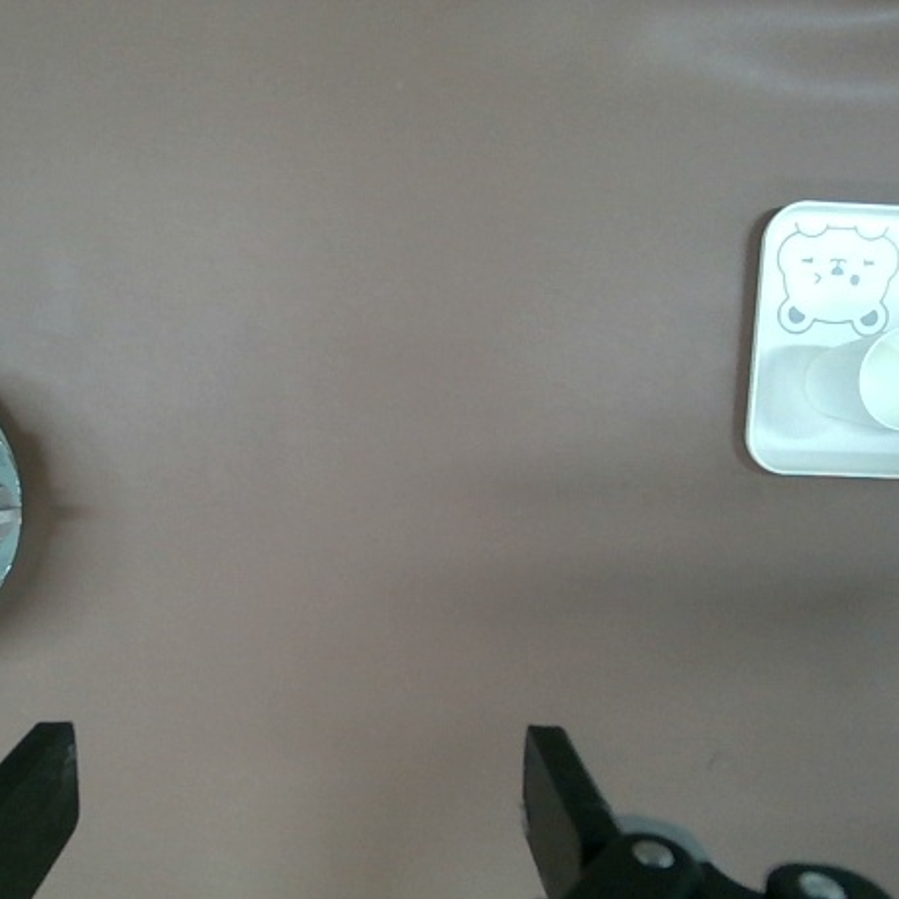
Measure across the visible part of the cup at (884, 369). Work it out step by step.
Physical size ≈ 6.9 cm
Edge pixels: (884, 334), (884, 428)
Size in the image = 428 - 334 = 94 px
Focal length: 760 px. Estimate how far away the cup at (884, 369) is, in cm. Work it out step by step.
Distance = focal length * physical size / size in the image = 760 * 6.9 / 94 = 55.8 cm
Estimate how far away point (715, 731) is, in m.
0.660
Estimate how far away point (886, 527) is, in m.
0.649
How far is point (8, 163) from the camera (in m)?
0.603
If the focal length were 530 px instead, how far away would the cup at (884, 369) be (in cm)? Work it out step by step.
Distance = focal length * physical size / size in the image = 530 * 6.9 / 94 = 38.9 cm
